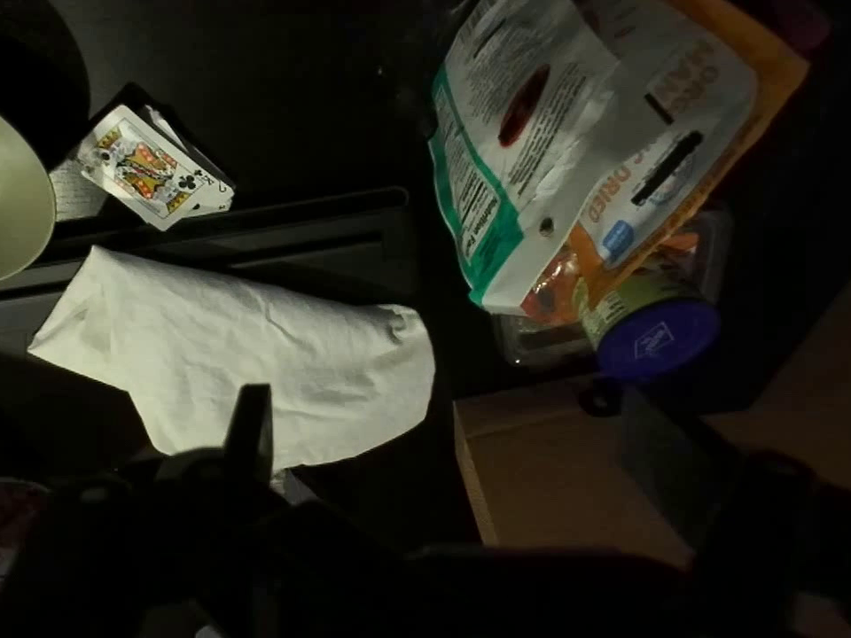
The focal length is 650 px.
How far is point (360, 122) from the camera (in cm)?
45.4
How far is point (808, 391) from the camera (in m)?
0.826
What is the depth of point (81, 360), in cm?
53.1
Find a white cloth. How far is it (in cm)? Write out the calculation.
Position in the image: (179, 333)
Endpoints: (39, 331), (426, 408)
Size in pixels = sqrt((426 - 39)^2 + (408 - 331)^2) = 395 px
Real size: about 33.5 cm
Distance from the camera = focal length * real size / size in pixels = 650 * 33.5 / 395 = 55.1 cm
